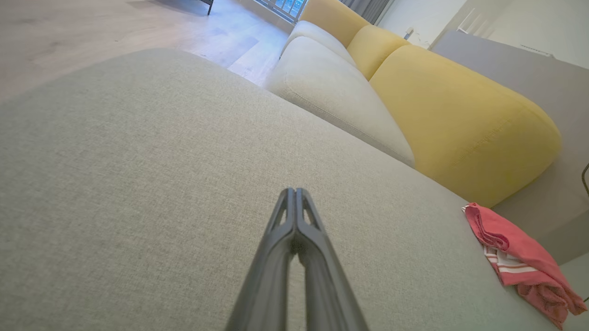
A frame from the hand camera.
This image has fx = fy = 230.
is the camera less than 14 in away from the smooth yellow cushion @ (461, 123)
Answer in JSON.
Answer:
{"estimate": false}
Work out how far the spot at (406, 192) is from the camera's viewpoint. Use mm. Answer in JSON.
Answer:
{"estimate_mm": 412}
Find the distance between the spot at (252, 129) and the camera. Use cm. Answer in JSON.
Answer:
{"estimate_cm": 31.9}
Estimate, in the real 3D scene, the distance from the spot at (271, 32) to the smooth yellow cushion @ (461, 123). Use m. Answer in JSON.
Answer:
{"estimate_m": 2.662}
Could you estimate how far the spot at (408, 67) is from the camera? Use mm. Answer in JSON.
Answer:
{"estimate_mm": 1257}
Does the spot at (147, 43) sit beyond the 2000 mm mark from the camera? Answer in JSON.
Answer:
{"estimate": false}
